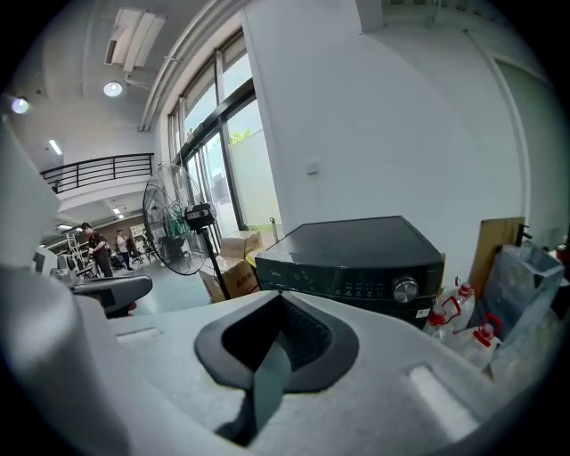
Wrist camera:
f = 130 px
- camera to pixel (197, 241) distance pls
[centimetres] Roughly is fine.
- About 295 cm.
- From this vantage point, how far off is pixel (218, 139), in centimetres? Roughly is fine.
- That's 186 cm.
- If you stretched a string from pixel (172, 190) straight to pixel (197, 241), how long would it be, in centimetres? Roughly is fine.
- Around 165 cm.
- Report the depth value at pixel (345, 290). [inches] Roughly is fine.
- The depth is 13 in.
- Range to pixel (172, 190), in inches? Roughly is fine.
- The camera is 118 in from pixel (172, 190).
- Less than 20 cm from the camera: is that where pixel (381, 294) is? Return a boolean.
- False
